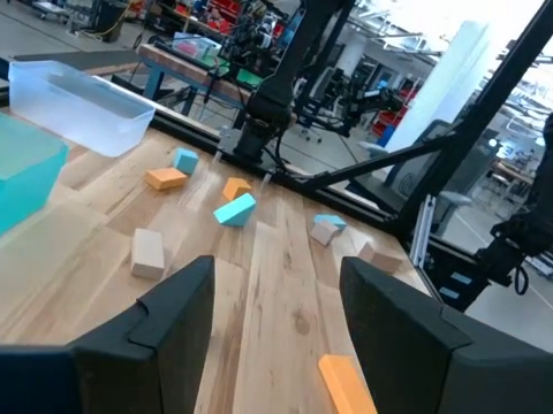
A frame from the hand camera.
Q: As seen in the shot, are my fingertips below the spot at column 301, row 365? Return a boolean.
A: False
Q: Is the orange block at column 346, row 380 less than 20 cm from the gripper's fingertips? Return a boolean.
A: False
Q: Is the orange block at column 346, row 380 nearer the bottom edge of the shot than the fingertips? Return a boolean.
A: True
